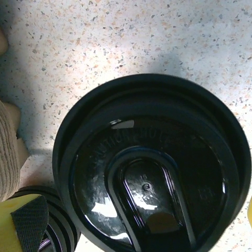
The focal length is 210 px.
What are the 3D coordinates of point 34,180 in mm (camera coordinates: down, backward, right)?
(61, -236, -101)

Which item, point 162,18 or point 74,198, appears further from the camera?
point 162,18

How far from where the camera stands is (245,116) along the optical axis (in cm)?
17.9

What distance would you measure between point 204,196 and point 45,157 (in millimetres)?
188

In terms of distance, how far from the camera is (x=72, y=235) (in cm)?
20.0

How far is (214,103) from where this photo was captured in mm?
77

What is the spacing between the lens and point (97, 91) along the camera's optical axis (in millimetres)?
84

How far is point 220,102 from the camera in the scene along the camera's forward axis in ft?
0.256

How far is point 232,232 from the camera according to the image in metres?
0.211

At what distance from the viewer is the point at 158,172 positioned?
3.14 inches

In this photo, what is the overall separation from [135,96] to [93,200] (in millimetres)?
50

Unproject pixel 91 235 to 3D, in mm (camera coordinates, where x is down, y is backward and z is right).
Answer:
(52, -99, -17)

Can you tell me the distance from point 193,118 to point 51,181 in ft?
0.668

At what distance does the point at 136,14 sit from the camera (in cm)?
17.5

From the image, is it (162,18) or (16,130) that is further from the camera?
(16,130)

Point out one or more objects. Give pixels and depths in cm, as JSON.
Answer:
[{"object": "round black lid", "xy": [150, 168], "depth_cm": 8.0}]

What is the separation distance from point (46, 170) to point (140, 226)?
170 millimetres

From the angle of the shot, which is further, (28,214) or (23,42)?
(23,42)
